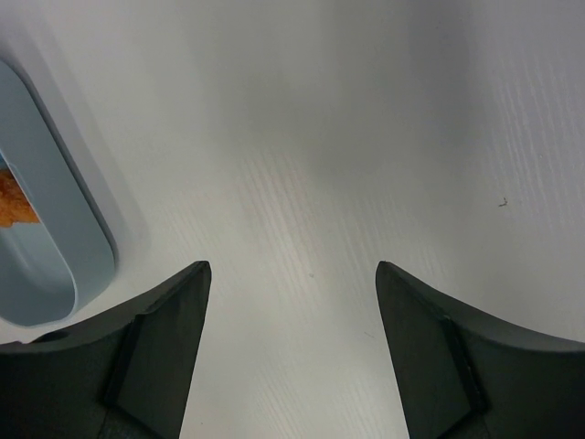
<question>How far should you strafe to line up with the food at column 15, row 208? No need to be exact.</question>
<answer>left by 19 centimeters</answer>
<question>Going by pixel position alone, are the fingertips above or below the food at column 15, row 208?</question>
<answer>below</answer>
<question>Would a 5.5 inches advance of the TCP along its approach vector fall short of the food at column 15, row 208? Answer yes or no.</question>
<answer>no</answer>
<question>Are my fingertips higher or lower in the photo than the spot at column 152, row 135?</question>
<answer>lower</answer>
